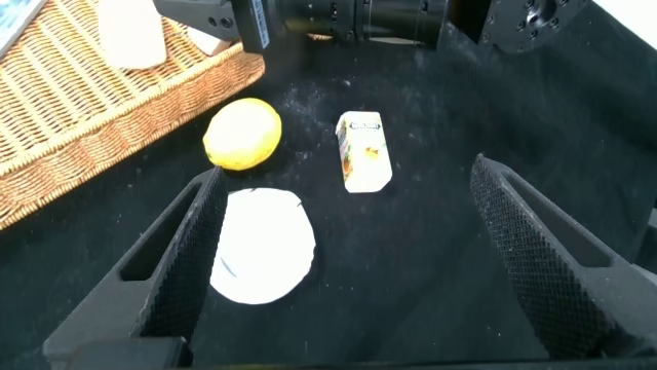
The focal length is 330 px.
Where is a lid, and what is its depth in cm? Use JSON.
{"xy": [261, 247], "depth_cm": 30.1}
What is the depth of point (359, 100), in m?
0.420
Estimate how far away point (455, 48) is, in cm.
49.5
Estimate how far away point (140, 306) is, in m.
0.069
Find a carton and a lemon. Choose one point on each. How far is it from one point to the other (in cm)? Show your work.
Carton: at (365, 152), depth ≈ 34.3 cm
Lemon: at (243, 134), depth ≈ 31.4 cm
Offset in the image plane ≈ 12.0 cm
Depth offset = 34.3 - 31.4 = 2.9 cm
Total distance = sqrt(offset in the image plane^2 + depth offset^2) = sqrt(12.0^2 + 2.9^2) = 12.3 cm
